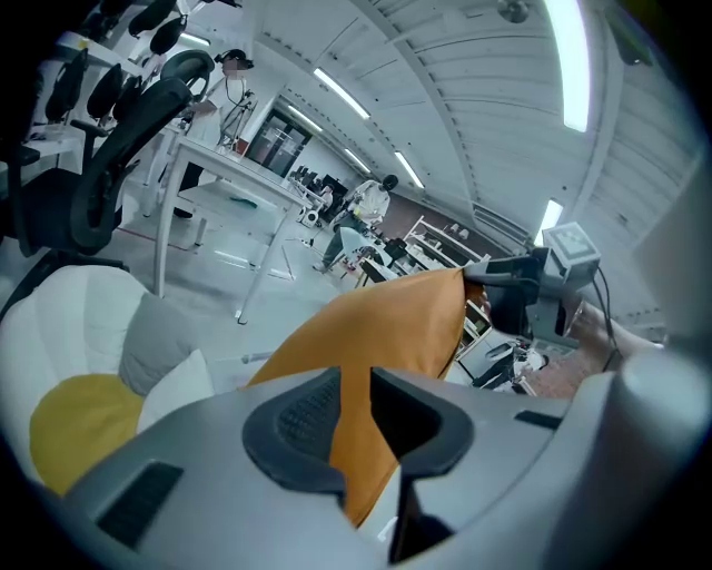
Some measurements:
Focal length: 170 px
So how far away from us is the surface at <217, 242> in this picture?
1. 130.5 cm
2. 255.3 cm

1.

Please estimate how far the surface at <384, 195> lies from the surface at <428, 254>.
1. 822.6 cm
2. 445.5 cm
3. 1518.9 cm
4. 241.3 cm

4.

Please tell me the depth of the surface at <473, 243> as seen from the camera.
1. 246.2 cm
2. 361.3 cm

2.

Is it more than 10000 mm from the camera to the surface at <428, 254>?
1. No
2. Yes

1.

